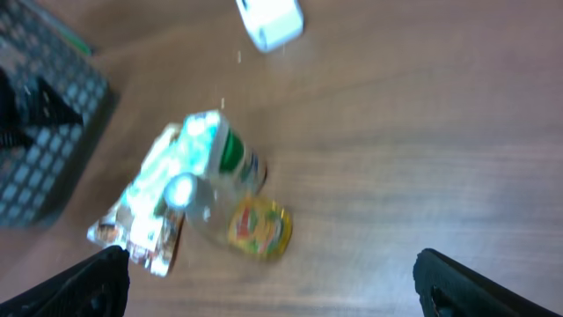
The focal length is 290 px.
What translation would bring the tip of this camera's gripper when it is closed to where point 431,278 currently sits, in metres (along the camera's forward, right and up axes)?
(-0.009, 0.046, -0.002)

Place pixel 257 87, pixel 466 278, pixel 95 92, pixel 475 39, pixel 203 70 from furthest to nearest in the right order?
pixel 95 92
pixel 203 70
pixel 257 87
pixel 475 39
pixel 466 278

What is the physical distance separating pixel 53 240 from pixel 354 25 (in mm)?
662

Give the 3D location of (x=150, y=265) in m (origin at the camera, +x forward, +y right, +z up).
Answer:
(0.382, -0.172, -0.146)

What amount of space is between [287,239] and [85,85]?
0.556 metres

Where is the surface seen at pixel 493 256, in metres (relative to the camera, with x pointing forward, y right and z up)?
(0.243, 0.185, -0.085)

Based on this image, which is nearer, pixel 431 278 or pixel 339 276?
pixel 431 278

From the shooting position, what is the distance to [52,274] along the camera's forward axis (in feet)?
1.617

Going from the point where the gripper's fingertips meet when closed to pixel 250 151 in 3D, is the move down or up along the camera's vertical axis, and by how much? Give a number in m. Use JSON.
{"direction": "up", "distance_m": 0.043}

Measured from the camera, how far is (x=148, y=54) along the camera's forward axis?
2.361 ft

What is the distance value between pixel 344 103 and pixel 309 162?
0.311ft

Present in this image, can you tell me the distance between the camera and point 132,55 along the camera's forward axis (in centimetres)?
75.8

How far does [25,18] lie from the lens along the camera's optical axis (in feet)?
1.657

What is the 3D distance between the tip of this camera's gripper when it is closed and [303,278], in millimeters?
232

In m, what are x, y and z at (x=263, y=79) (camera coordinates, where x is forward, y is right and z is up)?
(0.478, -0.026, 0.130)

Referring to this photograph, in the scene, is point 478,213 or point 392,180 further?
point 392,180

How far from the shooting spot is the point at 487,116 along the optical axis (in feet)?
0.973

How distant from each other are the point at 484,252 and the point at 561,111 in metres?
0.157

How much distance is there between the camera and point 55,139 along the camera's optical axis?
1.771ft

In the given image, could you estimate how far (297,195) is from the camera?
1.159 ft

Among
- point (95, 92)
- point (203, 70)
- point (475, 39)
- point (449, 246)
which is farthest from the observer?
point (95, 92)

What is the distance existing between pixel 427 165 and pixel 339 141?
104 mm

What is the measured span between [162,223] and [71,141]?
335mm

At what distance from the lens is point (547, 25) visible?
1.026 feet

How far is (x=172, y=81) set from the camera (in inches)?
23.84

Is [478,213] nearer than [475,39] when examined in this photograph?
Yes

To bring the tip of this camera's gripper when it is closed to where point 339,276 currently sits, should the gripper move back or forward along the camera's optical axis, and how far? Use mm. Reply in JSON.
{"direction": "forward", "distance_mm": 194}
